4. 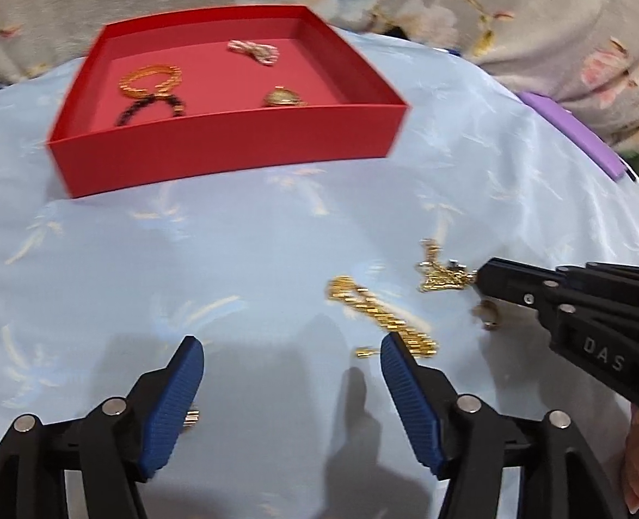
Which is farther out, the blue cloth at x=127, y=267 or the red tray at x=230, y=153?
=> the red tray
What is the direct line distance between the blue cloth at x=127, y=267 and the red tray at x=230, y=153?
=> 0.096 m
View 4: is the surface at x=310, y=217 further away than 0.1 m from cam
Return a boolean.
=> true
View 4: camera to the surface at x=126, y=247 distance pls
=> 0.158 m
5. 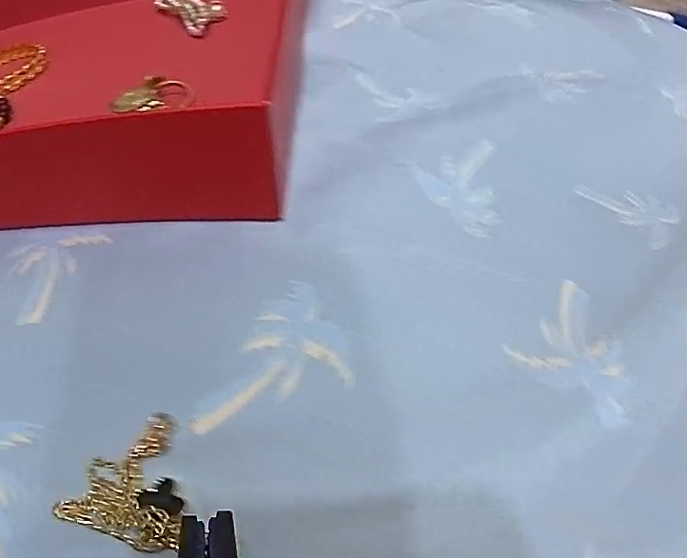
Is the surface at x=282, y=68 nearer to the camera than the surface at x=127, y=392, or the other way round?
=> the surface at x=127, y=392
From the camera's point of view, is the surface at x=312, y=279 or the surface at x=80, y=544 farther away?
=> the surface at x=312, y=279
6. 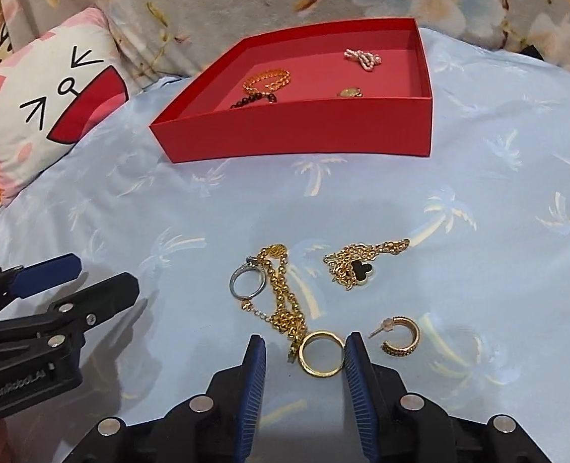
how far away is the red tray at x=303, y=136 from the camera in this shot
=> 0.230 m
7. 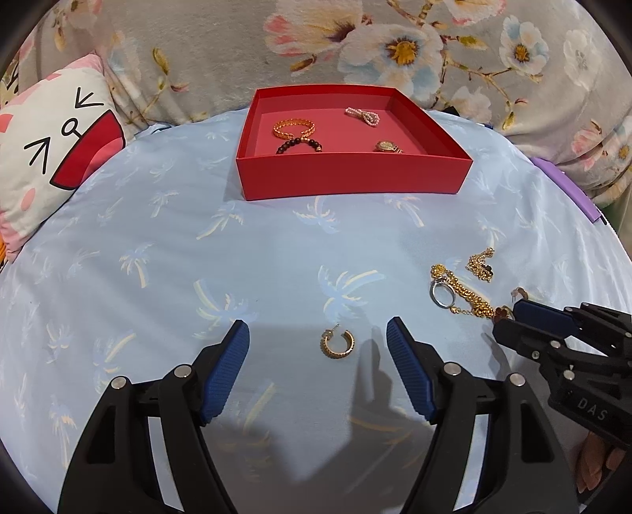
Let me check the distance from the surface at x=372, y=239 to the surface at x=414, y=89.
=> 0.438 m
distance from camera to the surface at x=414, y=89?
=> 0.400 m
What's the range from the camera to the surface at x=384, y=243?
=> 0.188 m
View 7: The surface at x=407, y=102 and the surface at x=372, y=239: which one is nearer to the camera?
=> the surface at x=372, y=239
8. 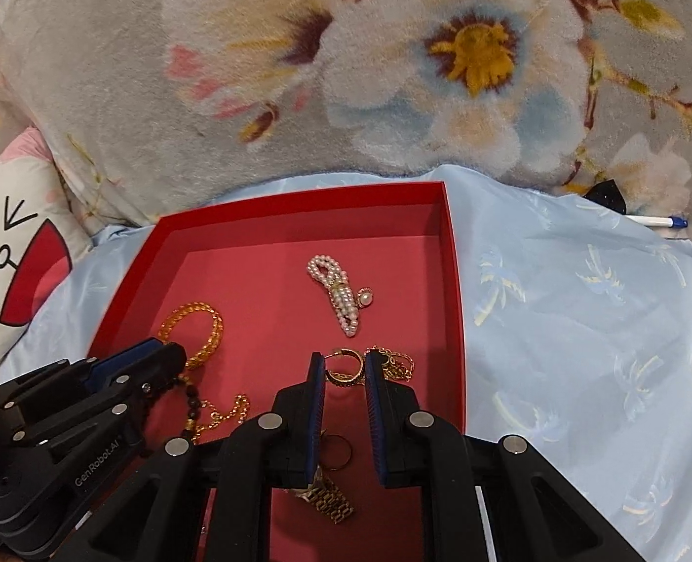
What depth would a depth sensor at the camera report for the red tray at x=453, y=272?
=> 0.142 m
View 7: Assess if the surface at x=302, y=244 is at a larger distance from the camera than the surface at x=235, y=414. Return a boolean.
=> true
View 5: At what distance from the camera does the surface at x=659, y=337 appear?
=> 0.174 m
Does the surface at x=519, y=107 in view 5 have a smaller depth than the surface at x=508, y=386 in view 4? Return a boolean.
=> false
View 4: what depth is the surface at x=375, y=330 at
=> 0.153 m
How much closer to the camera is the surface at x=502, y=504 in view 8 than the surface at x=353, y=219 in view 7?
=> 0.156 m
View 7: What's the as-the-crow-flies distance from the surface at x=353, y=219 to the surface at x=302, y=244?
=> 0.053 m
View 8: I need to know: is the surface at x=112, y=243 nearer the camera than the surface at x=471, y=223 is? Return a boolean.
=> false
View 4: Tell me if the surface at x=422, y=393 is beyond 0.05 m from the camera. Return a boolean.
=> true
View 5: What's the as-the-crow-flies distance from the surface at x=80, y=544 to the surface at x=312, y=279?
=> 0.106 m
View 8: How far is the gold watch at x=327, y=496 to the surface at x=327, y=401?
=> 0.055 m
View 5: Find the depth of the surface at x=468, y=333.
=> 0.172 m
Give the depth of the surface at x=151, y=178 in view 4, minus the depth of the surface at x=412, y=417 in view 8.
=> 0.114 m
